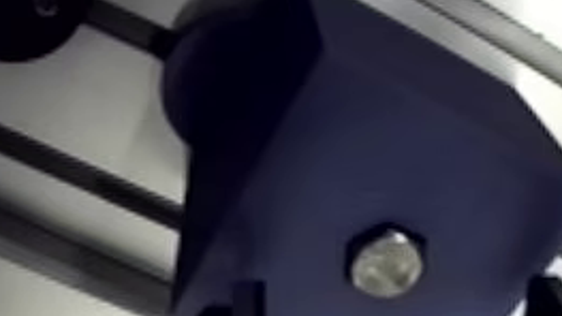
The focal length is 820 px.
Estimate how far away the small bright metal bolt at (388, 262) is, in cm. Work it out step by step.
True size ~ 1.7 cm
Edge pixels: (349, 262), (424, 262)
Size in the image = 424 - 349 = 75 px
Distance = focal length * true size / size in the image = 820 * 1.7 / 75 = 18.6 cm
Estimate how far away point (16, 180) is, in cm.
25.5
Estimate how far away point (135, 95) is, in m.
0.240
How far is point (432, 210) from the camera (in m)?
0.180
